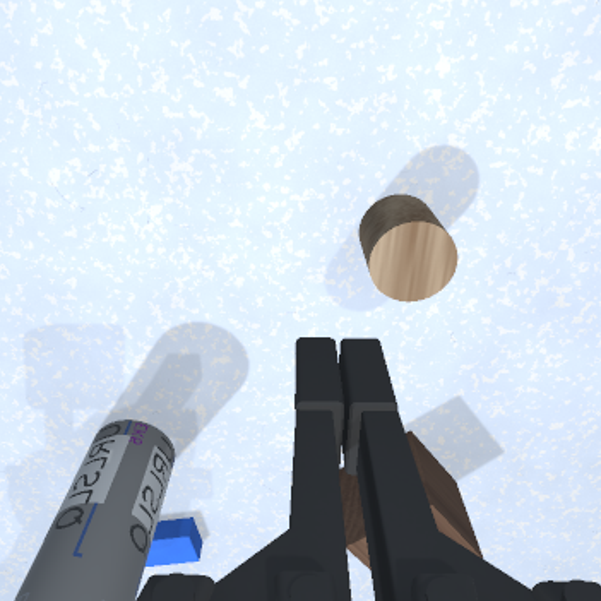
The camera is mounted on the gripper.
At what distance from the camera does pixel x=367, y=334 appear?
292 mm
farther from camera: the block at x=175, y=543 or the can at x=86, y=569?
the block
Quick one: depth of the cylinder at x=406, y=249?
223 mm
